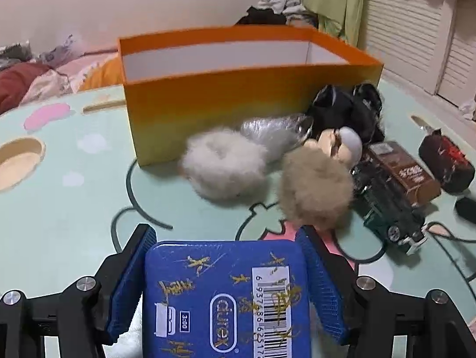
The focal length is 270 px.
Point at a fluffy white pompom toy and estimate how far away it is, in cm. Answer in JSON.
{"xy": [223, 166], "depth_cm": 15.7}
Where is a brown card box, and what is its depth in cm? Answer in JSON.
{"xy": [421, 188], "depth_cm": 16.1}
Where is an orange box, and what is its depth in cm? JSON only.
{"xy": [189, 83], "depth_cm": 16.0}
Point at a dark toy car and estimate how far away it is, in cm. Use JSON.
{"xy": [382, 202], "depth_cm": 15.2}
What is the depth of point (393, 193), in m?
0.157
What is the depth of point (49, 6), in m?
0.947
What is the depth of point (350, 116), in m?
0.191
